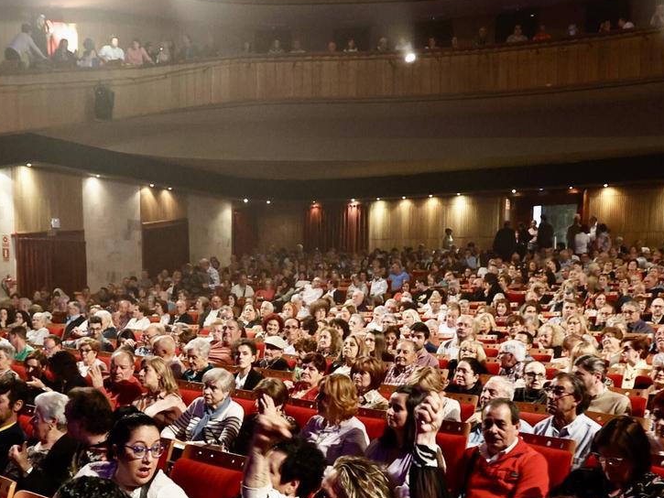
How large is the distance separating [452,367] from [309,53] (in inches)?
452

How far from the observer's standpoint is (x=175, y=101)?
15367 millimetres

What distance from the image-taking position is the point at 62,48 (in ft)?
48.0

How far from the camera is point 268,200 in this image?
21422 millimetres

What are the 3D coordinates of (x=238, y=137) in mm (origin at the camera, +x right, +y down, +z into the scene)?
(-1971, -2194, 17463)

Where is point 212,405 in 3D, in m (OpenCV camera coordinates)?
(-0.74, 0.96, 4.91)

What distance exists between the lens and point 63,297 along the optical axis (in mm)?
12976

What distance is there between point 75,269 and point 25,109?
3.26m

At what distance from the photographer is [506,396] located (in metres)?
3.76

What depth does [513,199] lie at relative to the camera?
19298 mm

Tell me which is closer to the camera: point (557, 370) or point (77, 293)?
point (557, 370)

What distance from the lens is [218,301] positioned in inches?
553

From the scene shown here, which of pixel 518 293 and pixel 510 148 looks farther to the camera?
pixel 510 148

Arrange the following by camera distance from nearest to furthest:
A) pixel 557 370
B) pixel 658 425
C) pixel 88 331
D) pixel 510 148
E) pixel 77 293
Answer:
1. pixel 658 425
2. pixel 557 370
3. pixel 88 331
4. pixel 77 293
5. pixel 510 148

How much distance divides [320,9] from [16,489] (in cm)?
1433

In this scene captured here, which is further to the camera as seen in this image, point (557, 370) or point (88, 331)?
point (88, 331)

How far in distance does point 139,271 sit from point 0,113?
15.5ft

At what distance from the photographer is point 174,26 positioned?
16.8m

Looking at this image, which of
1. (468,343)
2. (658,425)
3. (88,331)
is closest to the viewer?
(658,425)

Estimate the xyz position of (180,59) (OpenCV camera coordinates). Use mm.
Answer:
(-2811, -3363, 15673)

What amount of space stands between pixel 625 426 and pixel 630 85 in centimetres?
1341

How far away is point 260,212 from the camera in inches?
855

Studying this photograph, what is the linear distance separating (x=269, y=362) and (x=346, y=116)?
10.4 meters
